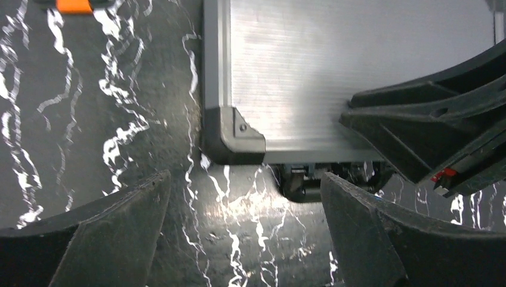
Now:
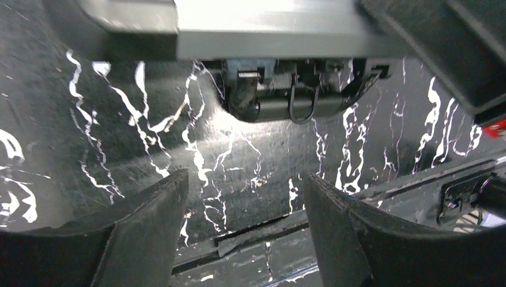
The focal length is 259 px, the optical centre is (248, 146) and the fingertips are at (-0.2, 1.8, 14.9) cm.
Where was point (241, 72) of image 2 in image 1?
[293, 169]
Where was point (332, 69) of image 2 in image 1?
[356, 168]
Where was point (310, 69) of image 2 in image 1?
[340, 167]
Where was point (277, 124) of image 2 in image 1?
[318, 205]
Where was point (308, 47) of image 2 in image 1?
[335, 157]
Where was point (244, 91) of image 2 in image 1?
[294, 181]
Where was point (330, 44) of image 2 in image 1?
[348, 155]
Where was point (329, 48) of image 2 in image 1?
[348, 157]
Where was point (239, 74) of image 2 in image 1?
[292, 170]
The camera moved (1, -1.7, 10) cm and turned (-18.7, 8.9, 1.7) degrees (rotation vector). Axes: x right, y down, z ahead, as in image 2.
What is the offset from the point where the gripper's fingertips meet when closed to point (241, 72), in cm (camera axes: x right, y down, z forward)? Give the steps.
Same point in image 1: (293, 169)
Lens distortion: small, but there's too little parallax to triangulate reliably
Depth ≈ 18.4 cm
Right of the camera = (x - centre x) · depth / focal length = (241 - 248) · 18.4 / 259 = -0.5 cm
Down from the camera = (y - centre y) · depth / focal length = (72 - 146) · 18.4 / 259 = -5.3 cm
Offset = (right, down, depth) - fingertips = (-0.5, -5.3, 18.4) - (-0.2, 1.8, 14.9) = (-0.3, -7.1, 3.5) cm
If I closed now, would that point be between the fingertips? no
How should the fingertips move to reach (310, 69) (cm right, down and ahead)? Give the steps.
Same point in image 1: (340, 167)
Lens distortion: small
Corrected for the turn = (340, 167) rotated by (18.7, -8.9, -1.7) degrees = (298, 80)
Parallax in x = 298 - 310 = -12 px
Pixels from centre = 298 - 248 = 50 px
Depth = (focal length · move right - pixels from centre · move ahead) / parallax = (259 · 1 - 50 · 10) / (-12) = (259 - 500) / (-12) = -241 / (-12) = 20.1 cm
Right of the camera = (x - centre x) · depth / focal length = (310 - 248) · 20.1 / 259 = 4.8 cm
Down from the camera = (y - centre y) · depth / focal length = (69 - 146) · 20.1 / 259 = -6.0 cm
Offset = (right, down, depth) - fingertips = (4.8, -6.0, 20.1) - (-0.2, 1.8, 14.9) = (5.0, -7.8, 5.2) cm
If I closed now, would that point be between the fingertips? no
